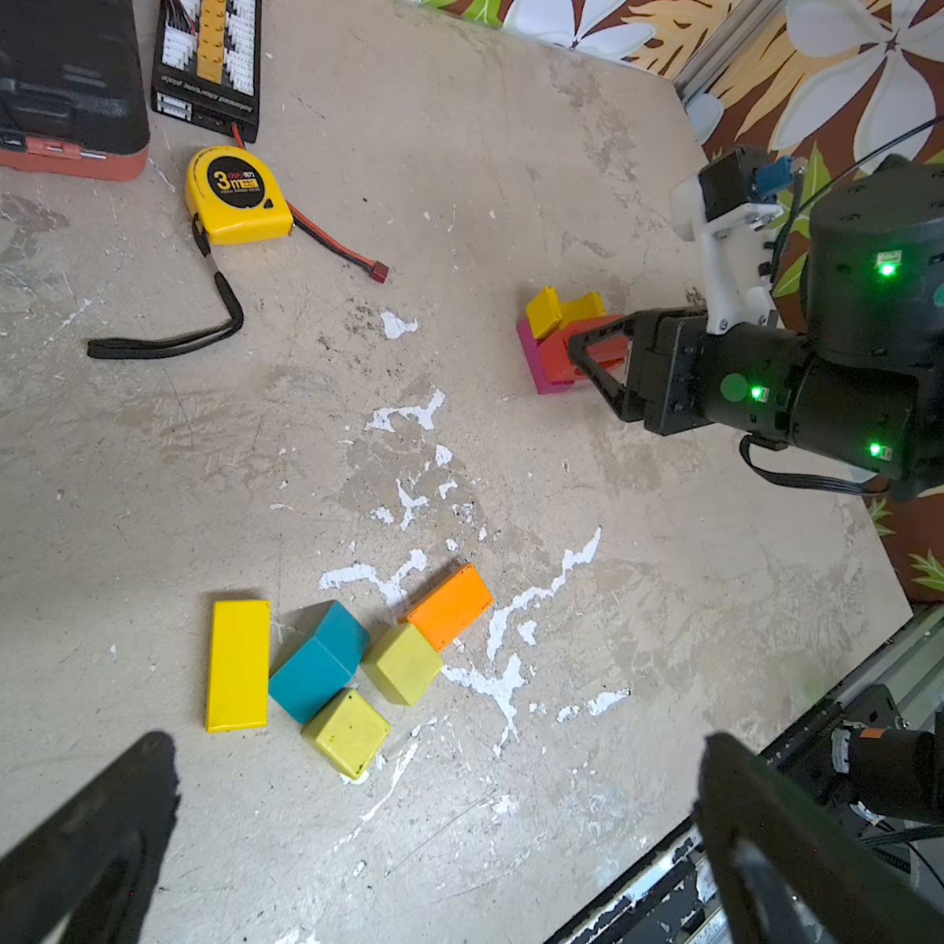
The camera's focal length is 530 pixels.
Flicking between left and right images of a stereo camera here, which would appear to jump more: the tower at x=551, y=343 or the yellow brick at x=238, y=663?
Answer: The yellow brick.
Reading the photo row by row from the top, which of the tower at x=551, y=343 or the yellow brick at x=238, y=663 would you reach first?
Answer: The tower.
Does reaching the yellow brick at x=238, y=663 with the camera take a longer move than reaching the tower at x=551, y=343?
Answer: No.
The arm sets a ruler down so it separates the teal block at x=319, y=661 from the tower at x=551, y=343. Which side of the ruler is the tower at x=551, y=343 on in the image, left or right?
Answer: Right.
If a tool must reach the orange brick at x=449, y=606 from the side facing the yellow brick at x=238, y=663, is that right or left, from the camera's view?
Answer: Left.
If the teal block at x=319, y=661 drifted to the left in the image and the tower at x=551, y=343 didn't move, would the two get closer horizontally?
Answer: No.
